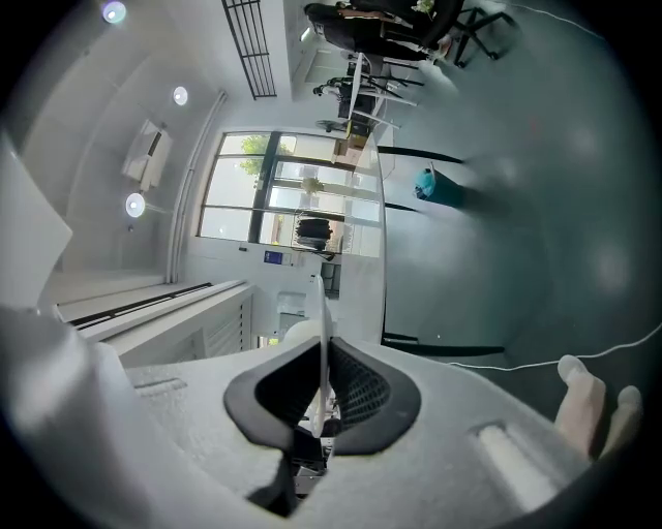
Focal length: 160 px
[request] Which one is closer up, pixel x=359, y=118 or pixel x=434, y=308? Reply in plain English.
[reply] Of pixel x=359, y=118 and pixel x=434, y=308, nearest the camera position is pixel x=434, y=308.
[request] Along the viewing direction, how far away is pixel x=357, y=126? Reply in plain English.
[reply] The camera is separated from pixel x=357, y=126 by 3.25 m.
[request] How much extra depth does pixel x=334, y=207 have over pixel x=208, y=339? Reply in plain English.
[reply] Measured from the camera, pixel x=334, y=207 sits behind pixel x=208, y=339 by 1.92 m.
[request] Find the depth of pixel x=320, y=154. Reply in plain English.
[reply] The photo places pixel x=320, y=154 at a depth of 4.12 m.
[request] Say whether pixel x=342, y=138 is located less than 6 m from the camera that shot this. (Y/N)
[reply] Y
